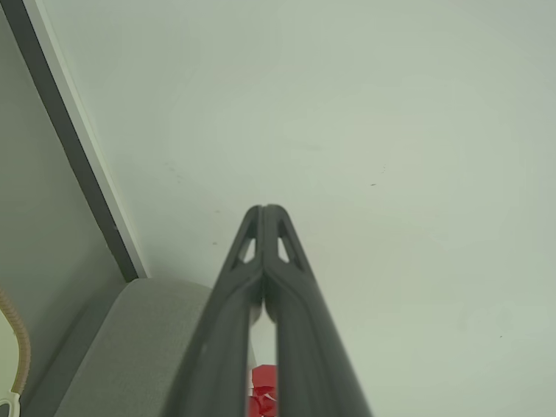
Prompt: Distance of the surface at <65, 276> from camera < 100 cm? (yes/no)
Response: Yes

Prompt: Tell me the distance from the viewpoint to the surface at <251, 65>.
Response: 56.1 cm

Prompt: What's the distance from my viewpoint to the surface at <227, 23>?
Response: 52.7 cm

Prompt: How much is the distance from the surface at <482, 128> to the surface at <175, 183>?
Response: 53.1 cm

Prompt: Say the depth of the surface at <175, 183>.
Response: 68.2 cm

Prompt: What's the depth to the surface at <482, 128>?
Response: 53.5 cm

